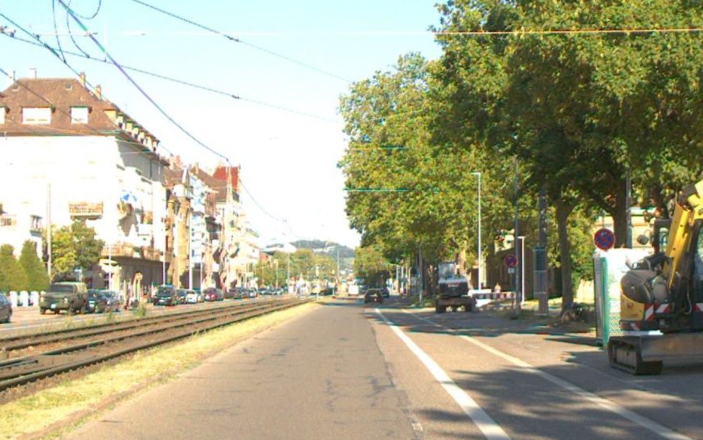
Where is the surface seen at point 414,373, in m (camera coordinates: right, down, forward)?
(1.13, 2.63, 23.15)

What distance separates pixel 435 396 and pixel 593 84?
13.9m

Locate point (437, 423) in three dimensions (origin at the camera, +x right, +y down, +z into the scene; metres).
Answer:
(0.99, 2.22, 14.77)

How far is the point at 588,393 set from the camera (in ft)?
65.9

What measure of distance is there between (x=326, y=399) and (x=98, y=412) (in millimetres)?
3758

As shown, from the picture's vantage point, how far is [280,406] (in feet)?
55.2

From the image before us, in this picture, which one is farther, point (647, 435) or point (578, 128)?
point (578, 128)

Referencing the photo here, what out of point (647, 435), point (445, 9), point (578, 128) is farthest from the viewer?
point (445, 9)

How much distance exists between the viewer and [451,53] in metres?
44.7

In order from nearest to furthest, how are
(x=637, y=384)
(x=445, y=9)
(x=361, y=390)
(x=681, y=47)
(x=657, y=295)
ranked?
1. (x=361, y=390)
2. (x=637, y=384)
3. (x=657, y=295)
4. (x=681, y=47)
5. (x=445, y=9)

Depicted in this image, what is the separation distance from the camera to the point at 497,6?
147 feet

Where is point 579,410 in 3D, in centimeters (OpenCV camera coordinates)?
(301, 239, 1698)

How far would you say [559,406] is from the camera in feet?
57.7

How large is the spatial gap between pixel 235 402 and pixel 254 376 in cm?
496

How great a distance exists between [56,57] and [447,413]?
12196mm

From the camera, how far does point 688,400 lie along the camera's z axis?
1795cm

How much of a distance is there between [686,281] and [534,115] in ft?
47.0

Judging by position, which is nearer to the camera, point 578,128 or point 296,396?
point 296,396

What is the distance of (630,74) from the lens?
2909 centimetres

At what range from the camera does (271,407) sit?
16717 mm

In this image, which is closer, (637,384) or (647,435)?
(647,435)

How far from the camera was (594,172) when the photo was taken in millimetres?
41460

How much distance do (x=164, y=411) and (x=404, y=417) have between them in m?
3.00
